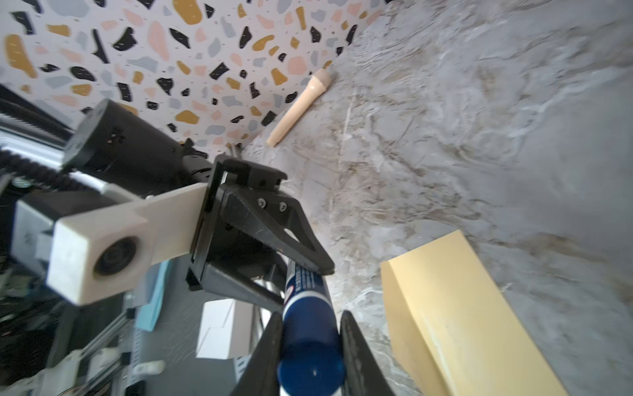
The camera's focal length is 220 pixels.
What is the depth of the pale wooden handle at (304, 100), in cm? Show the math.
True size ~ 23.9 cm
Opposite edges: (269, 145), (328, 71)
Size in the image = sqrt((328 - 269)**2 + (145 - 71)**2) = 95 px
Depth = focal length * true size / size in the image = 220 * 23.9 / 95 = 55.3 cm
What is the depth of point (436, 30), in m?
0.483
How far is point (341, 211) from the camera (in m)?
0.438
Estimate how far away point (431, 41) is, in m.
0.480
